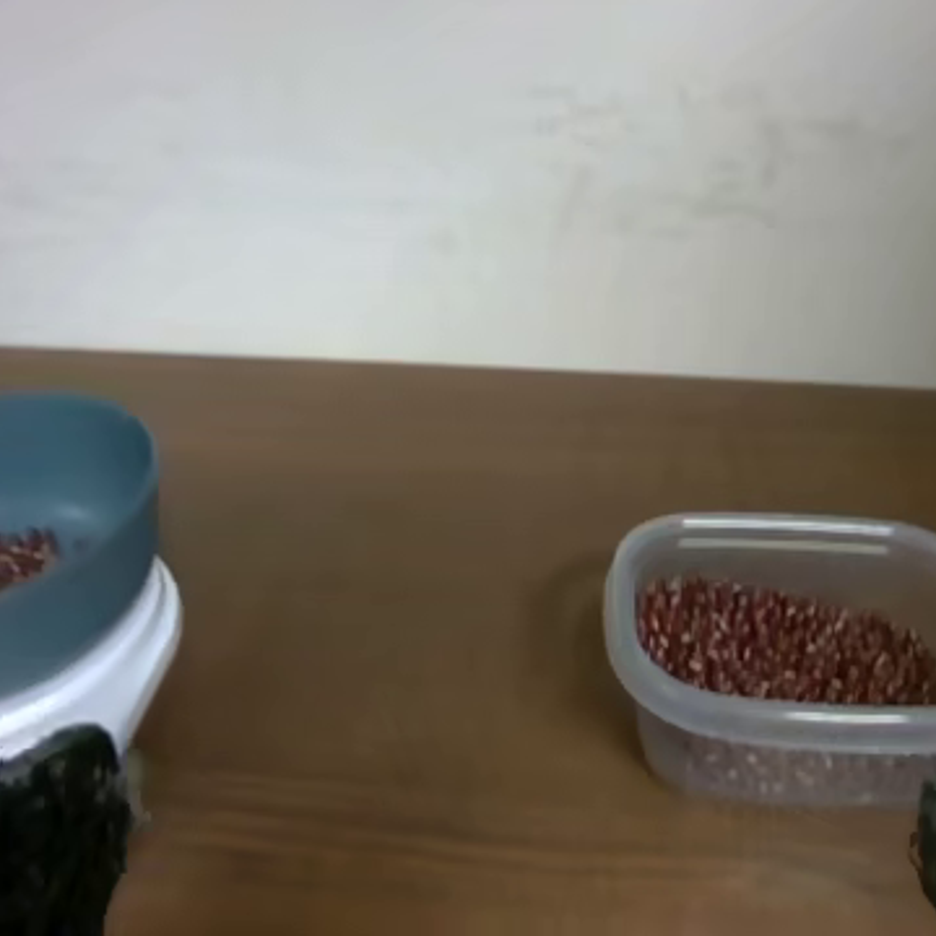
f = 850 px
In this image, the bowl at [9, 464] sits on the gripper's left.
The gripper's remaining advance to be level with the bowl at [9, 464] is 0.297 m.
